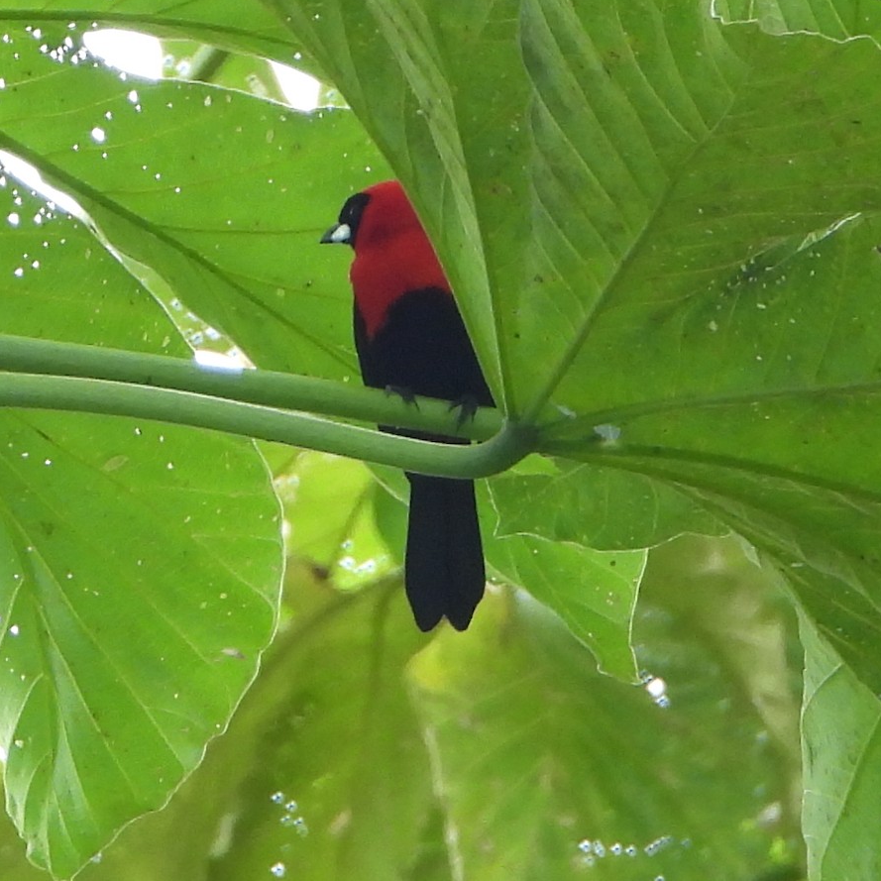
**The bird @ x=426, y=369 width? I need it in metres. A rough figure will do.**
0.04 m

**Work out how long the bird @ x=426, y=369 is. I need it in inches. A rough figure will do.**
6 in

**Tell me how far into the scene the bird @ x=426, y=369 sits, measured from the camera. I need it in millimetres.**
917 mm

